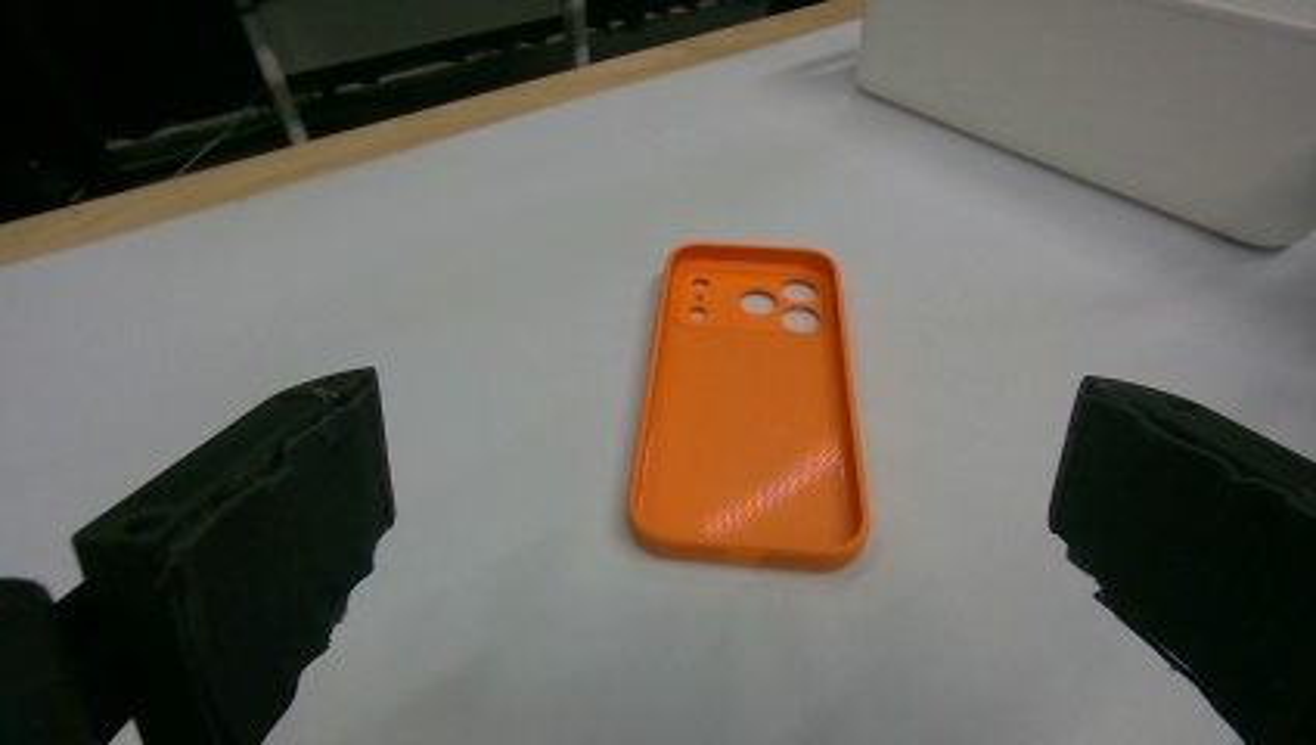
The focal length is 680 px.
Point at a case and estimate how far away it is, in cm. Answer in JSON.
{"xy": [752, 411], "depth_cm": 24.8}
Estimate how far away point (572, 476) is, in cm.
23.1
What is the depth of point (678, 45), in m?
0.575
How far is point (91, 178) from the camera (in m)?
1.374
